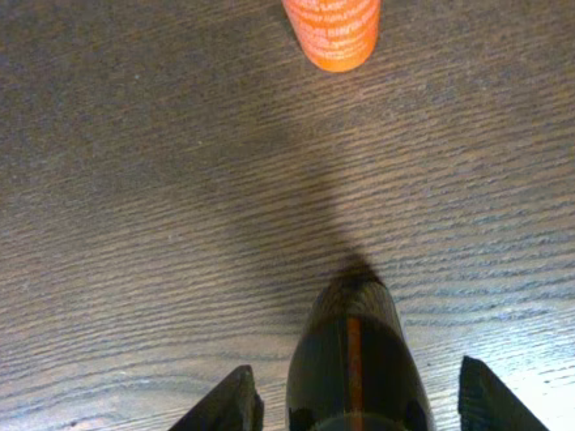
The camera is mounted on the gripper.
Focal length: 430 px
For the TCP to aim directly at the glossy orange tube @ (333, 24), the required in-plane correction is 0.2 cm to the left and 7.5 cm up.
